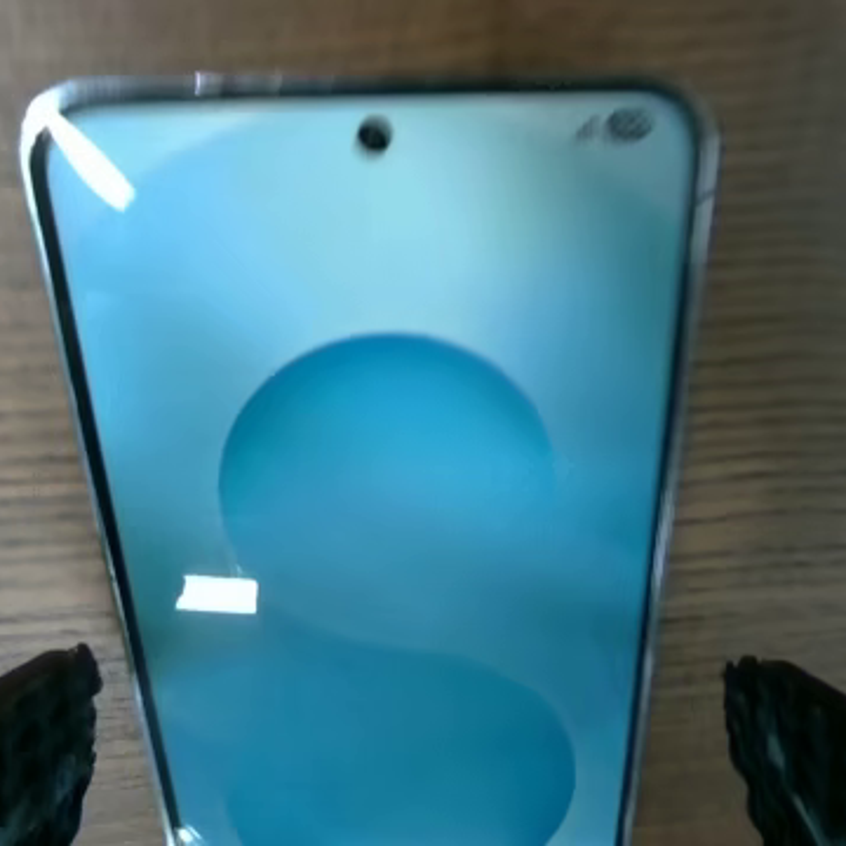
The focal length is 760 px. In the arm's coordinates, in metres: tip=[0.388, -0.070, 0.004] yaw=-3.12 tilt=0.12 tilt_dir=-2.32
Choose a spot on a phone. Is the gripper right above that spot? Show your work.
Phone: pixel (370, 269)
Where the gripper would land: (414, 654)
Error right in the picture ≈ -0.006 m
Error up in the picture ≈ 0.051 m
Picture right, in the arm's axes = (cos(yaw), sin(yaw)) = (cos(-3.12), sin(-3.12)) = (-1.000, -0.022)
Picture up, in the arm's axes = (-sin(yaw), cos(yaw)) = (0.022, -1.000)
Move = error right * picture right + error up * picture up = -0.006 * (-1.000, -0.022) + 0.051 * (0.022, -1.000) = (0.007, -0.051) m
Target = tip + move = (0.388, -0.070) + (0.007, -0.051) = (0.395, -0.121) m
Distance to move = sqrt(0.007^2 + (-0.051)^2) = 0.051 m
Lined up (within 0.02 m)? 0.051 >= 0.02, so no
